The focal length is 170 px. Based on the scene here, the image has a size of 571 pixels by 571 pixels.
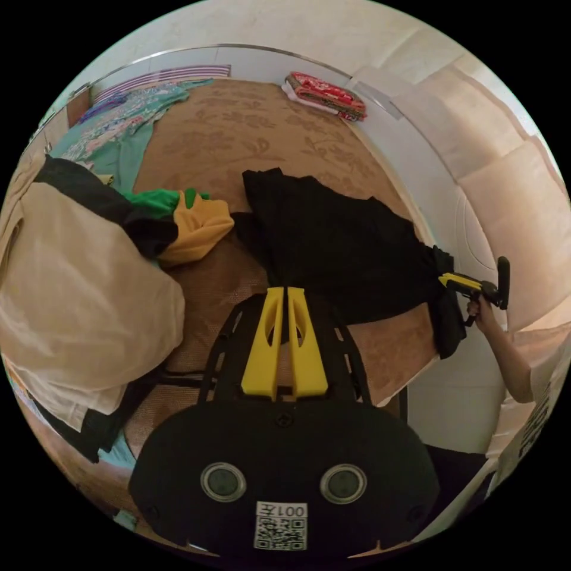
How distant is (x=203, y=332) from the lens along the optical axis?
248 millimetres

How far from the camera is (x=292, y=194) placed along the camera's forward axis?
362 mm

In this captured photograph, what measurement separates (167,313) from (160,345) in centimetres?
4.0

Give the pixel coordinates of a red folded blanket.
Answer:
(326, 95)

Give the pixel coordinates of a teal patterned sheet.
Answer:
(125,127)

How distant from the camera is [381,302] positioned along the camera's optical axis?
37.1 centimetres

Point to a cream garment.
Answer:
(78, 285)

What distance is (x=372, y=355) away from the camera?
0.329m

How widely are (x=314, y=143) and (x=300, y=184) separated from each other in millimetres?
365

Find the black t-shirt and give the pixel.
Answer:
(333, 250)

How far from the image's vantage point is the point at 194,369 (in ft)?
0.729

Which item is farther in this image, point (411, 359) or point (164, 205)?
point (411, 359)

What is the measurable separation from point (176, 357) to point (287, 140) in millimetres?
733

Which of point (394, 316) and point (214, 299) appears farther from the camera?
point (394, 316)

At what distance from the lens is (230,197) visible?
1.087ft

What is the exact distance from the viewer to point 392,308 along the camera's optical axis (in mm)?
381

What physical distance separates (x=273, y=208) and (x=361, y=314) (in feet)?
0.974

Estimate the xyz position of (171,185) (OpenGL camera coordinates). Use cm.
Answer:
(-27.6, 24.7, -29.2)

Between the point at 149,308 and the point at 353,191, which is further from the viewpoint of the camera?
the point at 353,191

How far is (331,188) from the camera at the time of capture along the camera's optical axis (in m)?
0.456

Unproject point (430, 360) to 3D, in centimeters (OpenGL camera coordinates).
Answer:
(46.5, -22.7, -40.0)

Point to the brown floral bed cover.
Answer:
(238, 131)
